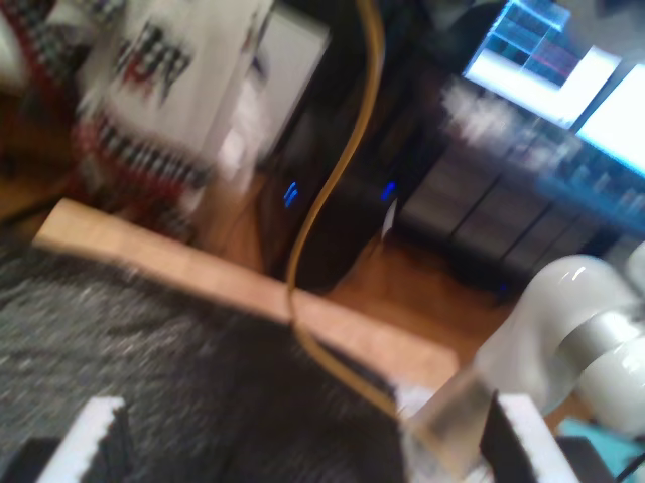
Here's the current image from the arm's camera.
Q1. When you look at this photo, can you tell me which of the two, the spot at pixel (x=458, y=293) or the spot at pixel (x=139, y=45), is positioned farther away from the camera that took it?
A1. The spot at pixel (x=458, y=293)

Q2. What depth would a depth sensor at the camera report for the spot at pixel (x=192, y=154)? Give it in centimetres.
A2. ~121 centimeters

Q3. Compute the norm of the vector from the spot at pixel (x=192, y=154) to the spot at pixel (x=525, y=233). Give it in centimetres.
A3. ~180 centimeters

Q4. What's farther from the viewpoint: the spot at pixel (x=260, y=183) or the spot at pixel (x=392, y=382)?
A4. The spot at pixel (x=260, y=183)

Q5. How far does the camera sit from the spot at pixel (x=525, y=233)? Give it in centimetres.
A5. ~262 centimeters

Q6. Taking depth into account, what's the distance between the spot at pixel (x=139, y=45) and the spot at pixel (x=392, y=382)? Give it in centimetres.
A6. ~70 centimeters

Q7. How far away does the spot at pixel (x=583, y=233) sit from the point where this was shot? Give it in centimetres.
A7. ~261 centimeters

